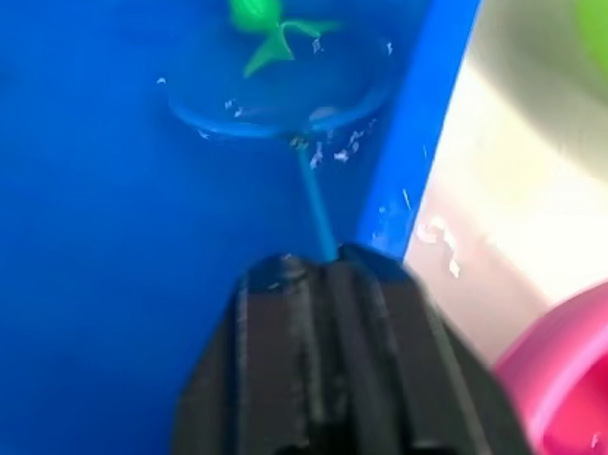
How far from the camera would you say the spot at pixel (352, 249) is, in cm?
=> Around 8.0 centimeters.
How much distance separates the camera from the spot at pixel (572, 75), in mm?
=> Around 238 millimeters.
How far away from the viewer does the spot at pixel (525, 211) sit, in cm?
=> Around 21.4 centimeters.
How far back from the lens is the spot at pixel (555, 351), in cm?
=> Around 9.9 centimeters.
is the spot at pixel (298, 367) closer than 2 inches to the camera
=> No.
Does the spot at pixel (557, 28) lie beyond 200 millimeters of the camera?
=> Yes.
